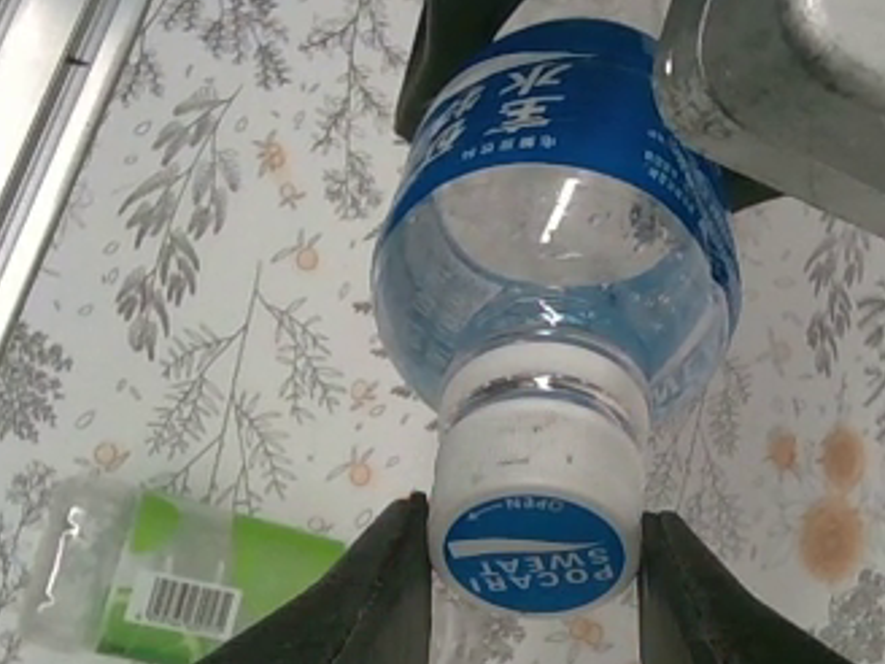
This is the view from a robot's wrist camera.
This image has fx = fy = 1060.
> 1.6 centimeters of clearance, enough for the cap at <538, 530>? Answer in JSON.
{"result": false}
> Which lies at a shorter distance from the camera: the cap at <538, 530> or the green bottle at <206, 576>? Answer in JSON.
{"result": "cap"}
